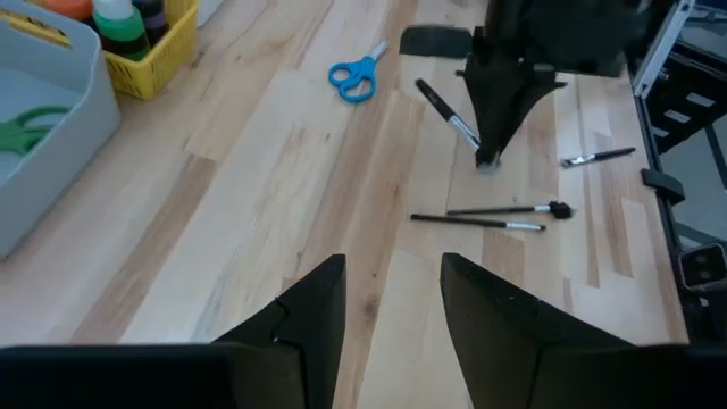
Starting at the middle of the photo, does the path to the yellow basket at x=140, y=77 head away from or towards the left border?
Towards
Which direction of camera yaw, right or left, would take the yellow basket at x=140, y=77 farther from the middle of the image?
Right
